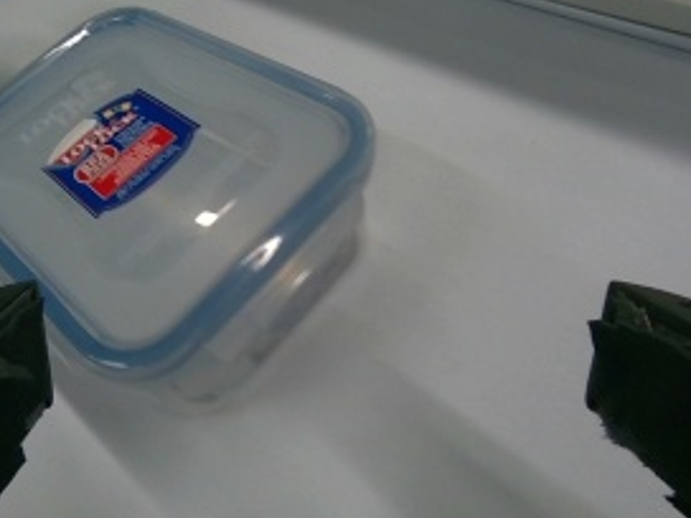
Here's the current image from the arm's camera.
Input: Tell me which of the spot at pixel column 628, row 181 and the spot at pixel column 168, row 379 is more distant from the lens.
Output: the spot at pixel column 628, row 181
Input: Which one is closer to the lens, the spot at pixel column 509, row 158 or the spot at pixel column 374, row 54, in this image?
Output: the spot at pixel column 509, row 158
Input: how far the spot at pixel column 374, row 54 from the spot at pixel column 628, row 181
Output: roughly 10.5 centimetres
